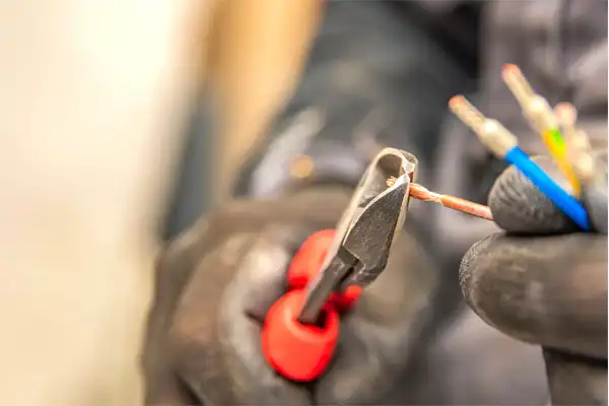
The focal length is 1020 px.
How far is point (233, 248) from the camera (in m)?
0.351
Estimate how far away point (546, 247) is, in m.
0.238
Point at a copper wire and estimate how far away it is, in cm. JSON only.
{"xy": [451, 202], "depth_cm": 23.9}
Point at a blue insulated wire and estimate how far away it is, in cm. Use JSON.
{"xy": [548, 187], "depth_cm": 23.2}
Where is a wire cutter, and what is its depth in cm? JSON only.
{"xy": [337, 270], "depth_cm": 26.4}
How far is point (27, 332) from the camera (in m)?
0.434
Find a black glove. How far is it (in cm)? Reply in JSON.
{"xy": [241, 299], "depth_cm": 32.2}
